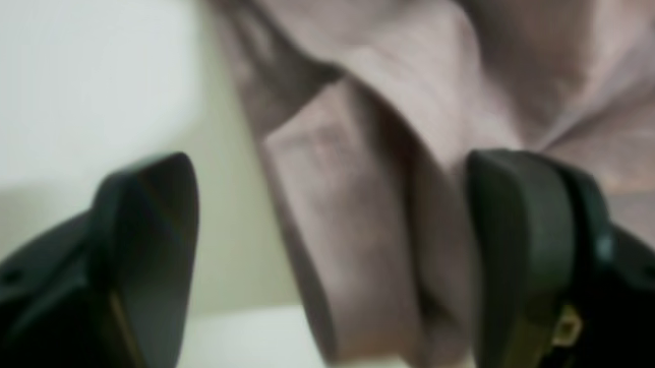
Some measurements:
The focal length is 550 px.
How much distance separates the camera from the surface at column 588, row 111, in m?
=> 0.145 meters
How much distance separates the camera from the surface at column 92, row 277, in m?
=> 0.079 meters
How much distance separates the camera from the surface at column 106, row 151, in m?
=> 0.203 meters
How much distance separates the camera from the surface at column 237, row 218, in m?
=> 0.203 meters
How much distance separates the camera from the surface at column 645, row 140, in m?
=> 0.146 meters
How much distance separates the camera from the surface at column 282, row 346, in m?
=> 0.221 meters
